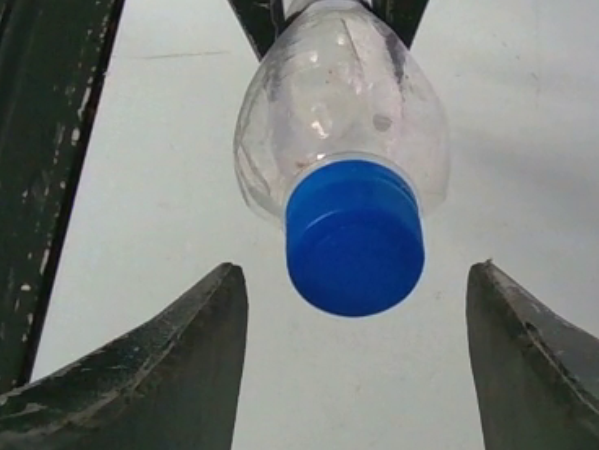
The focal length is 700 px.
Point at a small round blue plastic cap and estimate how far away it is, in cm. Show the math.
Position in the image: (354, 232)
Edges: (351, 160), (358, 314)
Apparent size = √((358 − 351)² + (314 − 160)²) = 154 px
Actual size ≈ 3.3 cm
Distance from the camera = focal length × actual size ÷ apparent size = 700 × 3.3 ÷ 154 = 15.0 cm
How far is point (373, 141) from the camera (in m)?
0.168
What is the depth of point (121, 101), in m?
0.442
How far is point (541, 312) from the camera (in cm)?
10.9
